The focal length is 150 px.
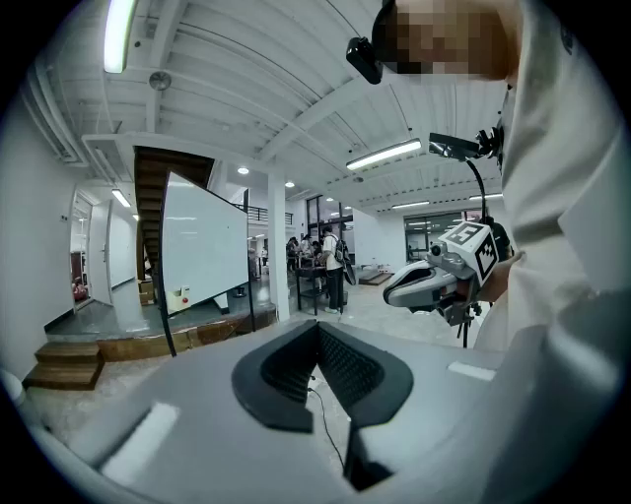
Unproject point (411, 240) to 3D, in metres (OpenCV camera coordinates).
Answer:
(3.676, -0.335, 5.068)

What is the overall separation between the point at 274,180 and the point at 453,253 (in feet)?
8.94

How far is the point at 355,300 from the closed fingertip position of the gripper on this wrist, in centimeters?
346.5

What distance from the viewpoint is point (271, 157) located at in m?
2.39

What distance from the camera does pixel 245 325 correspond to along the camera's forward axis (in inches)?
75.25

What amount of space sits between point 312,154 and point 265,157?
0.81m

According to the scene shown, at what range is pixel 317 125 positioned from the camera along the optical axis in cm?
169.4

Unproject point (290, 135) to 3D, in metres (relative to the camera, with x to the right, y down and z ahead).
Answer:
(-0.331, -1.553, 1.712)

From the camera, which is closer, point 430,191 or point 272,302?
point 272,302

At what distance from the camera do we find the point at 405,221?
5144 mm

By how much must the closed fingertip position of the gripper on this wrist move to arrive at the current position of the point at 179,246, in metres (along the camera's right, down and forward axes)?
(-0.887, -0.072, 0.664)

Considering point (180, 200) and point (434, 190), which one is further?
point (434, 190)

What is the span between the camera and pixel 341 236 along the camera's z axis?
5.69m

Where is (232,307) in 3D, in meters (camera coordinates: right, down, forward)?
(-1.355, 0.958, 2.167)

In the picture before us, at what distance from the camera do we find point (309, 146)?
2166 millimetres

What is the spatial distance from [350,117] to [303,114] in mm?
623

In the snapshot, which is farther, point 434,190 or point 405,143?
point 434,190

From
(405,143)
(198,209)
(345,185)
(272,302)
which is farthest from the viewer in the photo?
(345,185)

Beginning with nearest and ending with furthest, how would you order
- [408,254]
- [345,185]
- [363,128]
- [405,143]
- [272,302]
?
[405,143] < [363,128] < [272,302] < [345,185] < [408,254]

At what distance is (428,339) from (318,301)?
7.494ft

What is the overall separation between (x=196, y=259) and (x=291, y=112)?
198.8 centimetres

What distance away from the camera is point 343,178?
334.3 cm

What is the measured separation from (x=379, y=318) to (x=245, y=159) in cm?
342.4

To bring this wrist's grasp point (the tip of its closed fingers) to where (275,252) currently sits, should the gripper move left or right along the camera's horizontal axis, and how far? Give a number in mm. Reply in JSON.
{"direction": "left", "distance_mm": 655}

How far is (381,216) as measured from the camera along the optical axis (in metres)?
5.44

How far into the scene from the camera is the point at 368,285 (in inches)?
175.00

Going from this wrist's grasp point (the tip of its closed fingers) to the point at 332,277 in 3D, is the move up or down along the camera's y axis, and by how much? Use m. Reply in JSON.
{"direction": "down", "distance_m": 0.453}
